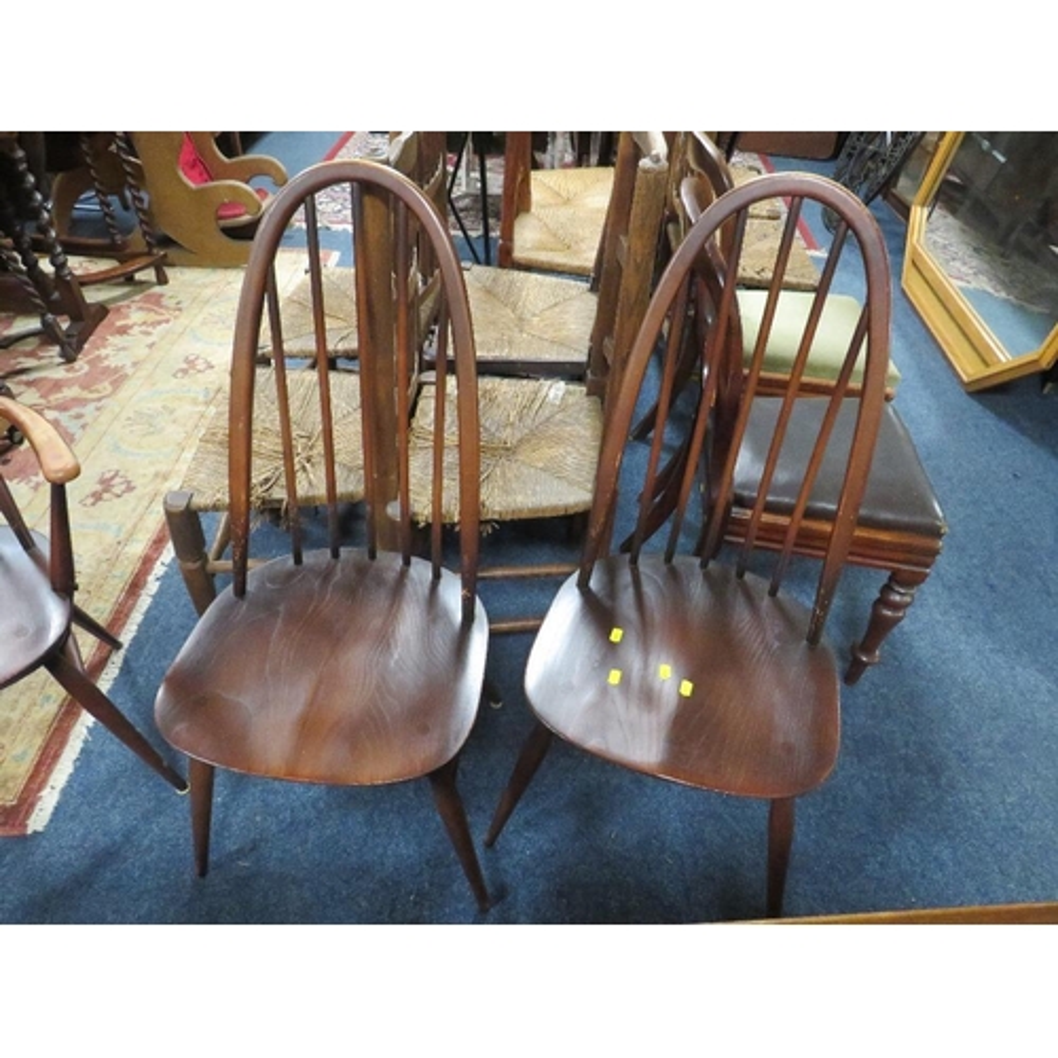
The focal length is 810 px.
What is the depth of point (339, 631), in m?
1.115
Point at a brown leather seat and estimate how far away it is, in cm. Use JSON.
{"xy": [885, 477], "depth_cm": 136.1}
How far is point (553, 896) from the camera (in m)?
1.305
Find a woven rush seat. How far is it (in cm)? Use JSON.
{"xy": [515, 451], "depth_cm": 144.0}
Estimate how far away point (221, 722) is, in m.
1.004
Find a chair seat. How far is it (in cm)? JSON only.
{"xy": [329, 673], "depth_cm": 106.2}
